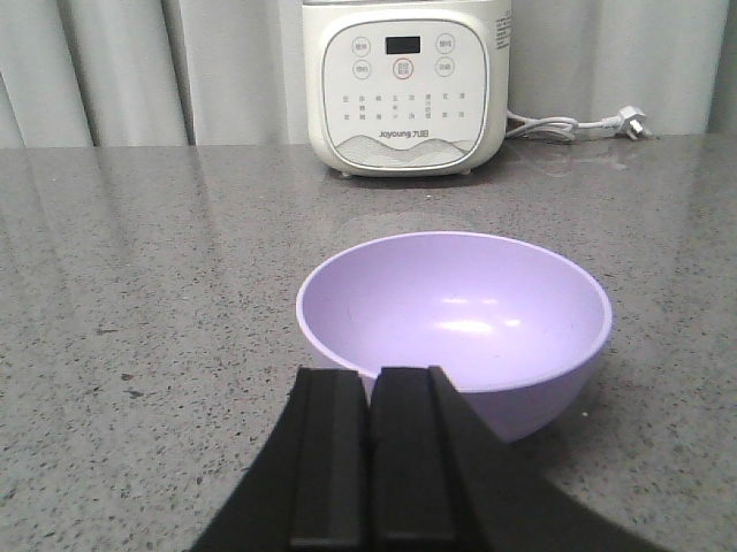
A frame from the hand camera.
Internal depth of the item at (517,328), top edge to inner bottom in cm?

about 4.9 centimeters

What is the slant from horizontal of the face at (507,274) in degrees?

about 71°

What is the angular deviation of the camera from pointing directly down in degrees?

about 62°

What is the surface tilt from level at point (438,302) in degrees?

about 49°

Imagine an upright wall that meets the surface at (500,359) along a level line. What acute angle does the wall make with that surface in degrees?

about 71°

